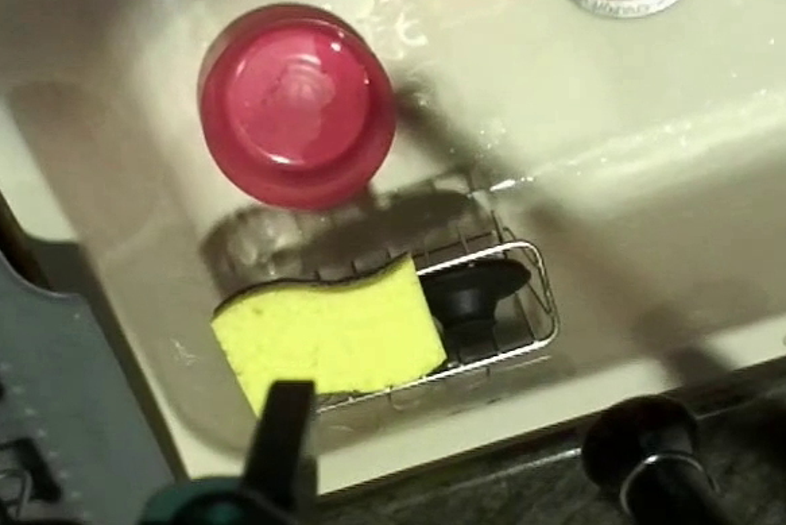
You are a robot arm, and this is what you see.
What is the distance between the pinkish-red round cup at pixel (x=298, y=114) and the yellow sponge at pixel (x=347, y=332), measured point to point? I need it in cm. Best guess: 18.5 centimetres.
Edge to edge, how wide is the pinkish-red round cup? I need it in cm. About 12.4 centimetres.
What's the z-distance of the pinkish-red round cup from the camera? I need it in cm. That's 65.3 centimetres.
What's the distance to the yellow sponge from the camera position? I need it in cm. Looks like 54.2 centimetres.
